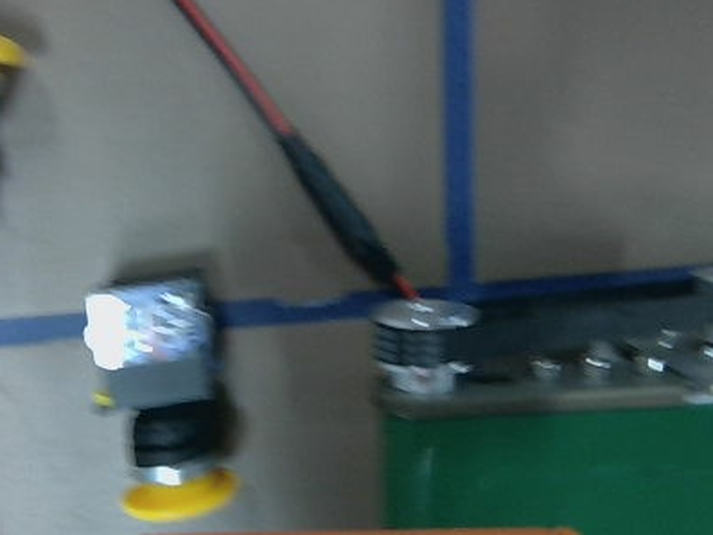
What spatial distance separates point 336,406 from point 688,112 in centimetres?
15.6

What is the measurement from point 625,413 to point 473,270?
0.263ft

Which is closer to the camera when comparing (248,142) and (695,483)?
(695,483)

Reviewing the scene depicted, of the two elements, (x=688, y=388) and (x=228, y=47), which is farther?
(x=228, y=47)

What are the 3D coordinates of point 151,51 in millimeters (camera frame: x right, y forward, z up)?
(-66, 268, 70)

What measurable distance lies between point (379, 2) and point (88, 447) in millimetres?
182

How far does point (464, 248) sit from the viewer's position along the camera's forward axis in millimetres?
290

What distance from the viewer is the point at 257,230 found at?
0.924 ft

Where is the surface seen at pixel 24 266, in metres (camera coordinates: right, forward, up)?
(-0.113, 0.275, 0.000)

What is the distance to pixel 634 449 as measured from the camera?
232mm

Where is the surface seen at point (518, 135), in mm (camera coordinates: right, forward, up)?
(54, 287, 44)

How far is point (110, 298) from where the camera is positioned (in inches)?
9.91

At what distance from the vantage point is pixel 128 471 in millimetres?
292

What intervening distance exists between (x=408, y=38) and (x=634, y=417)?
0.137 meters

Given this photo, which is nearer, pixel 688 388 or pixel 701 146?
pixel 688 388

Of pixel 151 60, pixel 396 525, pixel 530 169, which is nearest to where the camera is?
pixel 396 525

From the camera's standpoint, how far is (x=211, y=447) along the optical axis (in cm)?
26.7

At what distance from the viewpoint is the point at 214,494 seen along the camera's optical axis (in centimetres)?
26.5

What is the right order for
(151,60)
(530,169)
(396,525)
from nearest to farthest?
(396,525)
(151,60)
(530,169)

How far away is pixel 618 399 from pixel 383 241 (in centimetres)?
9.6

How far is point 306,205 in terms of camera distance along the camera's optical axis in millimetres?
282

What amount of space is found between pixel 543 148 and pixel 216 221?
113 millimetres

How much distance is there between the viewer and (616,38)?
28.5 cm
